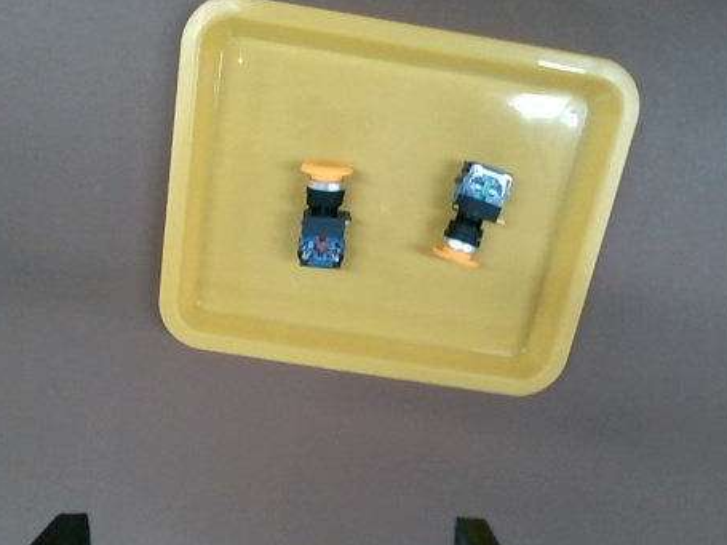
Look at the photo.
what is distance of the tray at column 224, row 341 to the camera
Measure in meters. Tell me briefly.
The camera is 0.494 meters from the tray at column 224, row 341.
